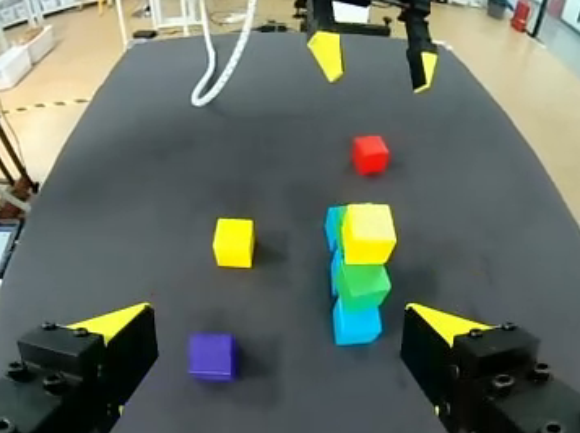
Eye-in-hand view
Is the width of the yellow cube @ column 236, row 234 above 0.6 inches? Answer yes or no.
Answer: yes
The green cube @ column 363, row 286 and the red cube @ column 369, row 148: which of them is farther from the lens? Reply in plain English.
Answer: Of the green cube @ column 363, row 286 and the red cube @ column 369, row 148, the one with the larger depth is the red cube.
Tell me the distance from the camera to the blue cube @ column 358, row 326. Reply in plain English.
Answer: In camera coordinates, the blue cube @ column 358, row 326 has a depth of 9.1 inches.
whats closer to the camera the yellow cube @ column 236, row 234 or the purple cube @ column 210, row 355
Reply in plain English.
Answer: In this photo, of the yellow cube @ column 236, row 234 and the purple cube @ column 210, row 355, the one closer to the camera is the purple cube.
